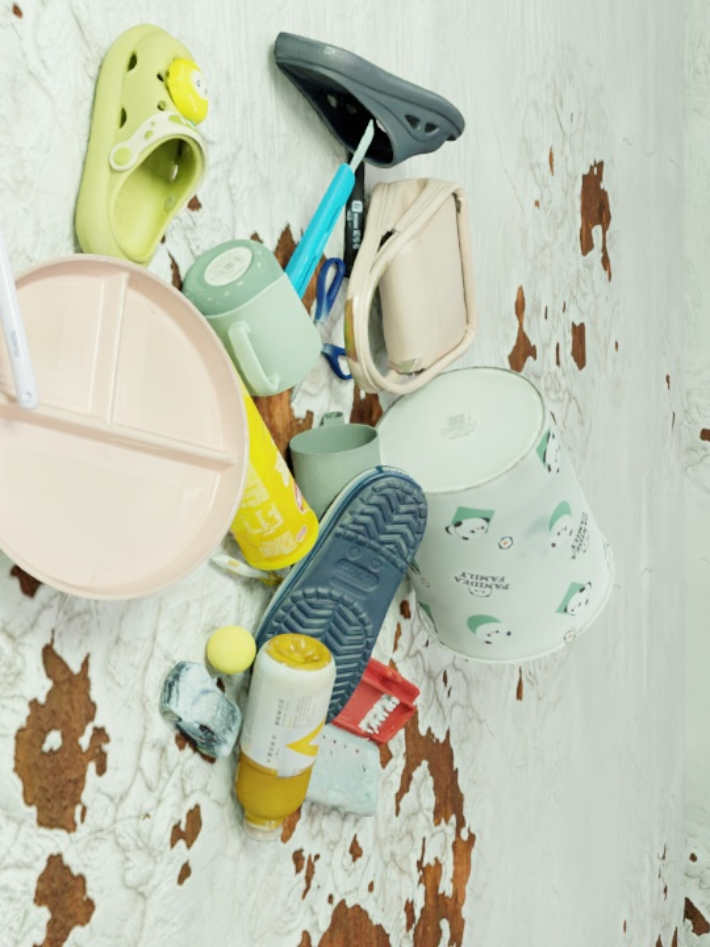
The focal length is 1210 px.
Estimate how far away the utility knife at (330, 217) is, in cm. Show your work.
Edges: (370, 119), (293, 288)
Physical span across the line of sight ~ 16.8 cm
Span in the image = sqrt((370 - 293)**2 + (288 - 119)**2) = 186 px
Distance from the camera = focal length * physical span / span in the image = 1210 * 16.8 / 186 = 109.3 cm
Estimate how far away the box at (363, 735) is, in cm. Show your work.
Edges: (390, 667), (333, 809)
Physical span across the line of sight ~ 15.4 cm
Span in the image = sqrt((390 - 333)**2 + (809 - 667)**2) = 153 px
Distance from the camera = focal length * physical span / span in the image = 1210 * 15.4 / 153 = 121.8 cm
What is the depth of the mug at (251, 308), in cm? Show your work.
Edges: (211, 248), (300, 383)
Physical span across the line of sight ~ 12.9 cm
Span in the image = sqrt((300 - 211)**2 + (383 - 248)**2) = 162 px
Distance from the camera = focal length * physical span / span in the image = 1210 * 12.9 / 162 = 96.4 cm
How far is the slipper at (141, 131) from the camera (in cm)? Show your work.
Edges: (166, 30), (129, 261)
Physical span across the line of sight ~ 16.7 cm
Span in the image = sqrt((166 - 129)**2 + (261 - 30)**2) = 234 px
Distance from the camera = focal length * physical span / span in the image = 1210 * 16.7 / 234 = 86.4 cm
